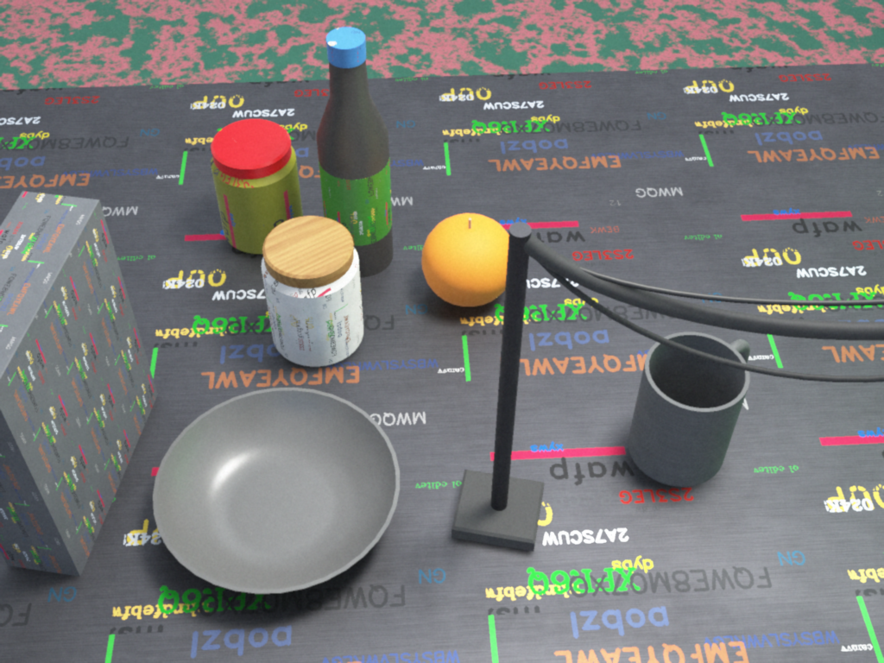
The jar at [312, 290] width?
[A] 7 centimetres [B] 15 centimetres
[A] 7 centimetres
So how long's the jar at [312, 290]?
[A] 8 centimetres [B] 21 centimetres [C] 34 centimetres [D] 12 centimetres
[D] 12 centimetres
